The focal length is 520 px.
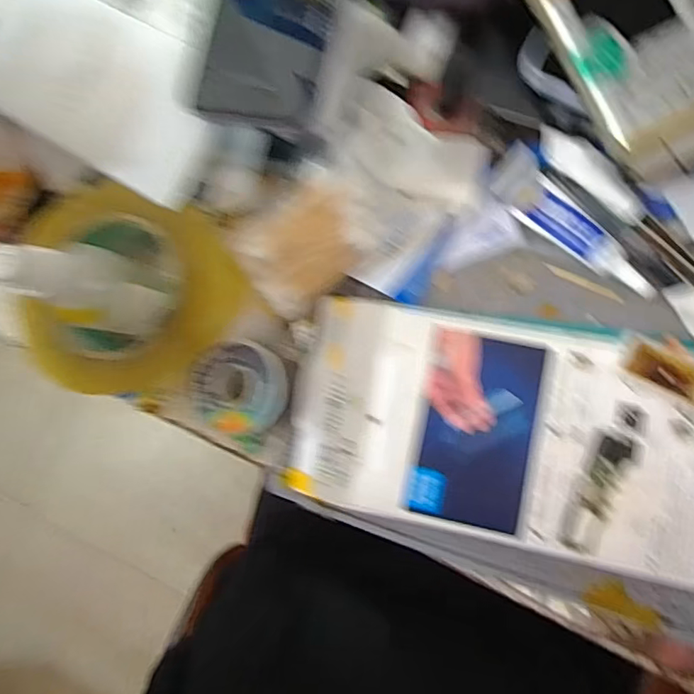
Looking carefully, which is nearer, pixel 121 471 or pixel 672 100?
pixel 672 100

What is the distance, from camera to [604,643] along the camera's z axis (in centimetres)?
28.9

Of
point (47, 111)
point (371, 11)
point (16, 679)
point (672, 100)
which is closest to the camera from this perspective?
point (672, 100)

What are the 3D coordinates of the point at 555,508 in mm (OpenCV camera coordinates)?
(111, 86, 278)

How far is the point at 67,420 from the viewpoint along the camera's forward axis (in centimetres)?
136.1

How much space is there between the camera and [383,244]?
1.001 ft

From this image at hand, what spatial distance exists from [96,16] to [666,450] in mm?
399

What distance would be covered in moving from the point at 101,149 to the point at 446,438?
259mm

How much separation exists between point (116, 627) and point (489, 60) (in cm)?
148.8

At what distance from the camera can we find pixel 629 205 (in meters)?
0.275

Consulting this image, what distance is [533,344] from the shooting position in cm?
28.5

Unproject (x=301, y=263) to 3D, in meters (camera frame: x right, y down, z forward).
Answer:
(-0.026, -0.049, 0.305)

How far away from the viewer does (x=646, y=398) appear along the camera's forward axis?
27.3 cm

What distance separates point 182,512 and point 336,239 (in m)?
1.261

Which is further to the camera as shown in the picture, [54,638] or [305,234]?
[54,638]

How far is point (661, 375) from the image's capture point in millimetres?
266

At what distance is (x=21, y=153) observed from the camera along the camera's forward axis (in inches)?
12.82

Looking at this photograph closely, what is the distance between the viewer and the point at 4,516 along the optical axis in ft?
4.413

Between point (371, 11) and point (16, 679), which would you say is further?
point (16, 679)

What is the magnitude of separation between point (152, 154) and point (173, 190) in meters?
0.024

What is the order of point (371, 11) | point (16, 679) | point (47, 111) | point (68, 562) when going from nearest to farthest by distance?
1. point (371, 11)
2. point (47, 111)
3. point (16, 679)
4. point (68, 562)

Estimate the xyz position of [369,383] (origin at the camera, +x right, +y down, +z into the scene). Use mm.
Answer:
(13, 21, 302)

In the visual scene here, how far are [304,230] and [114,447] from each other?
1313mm
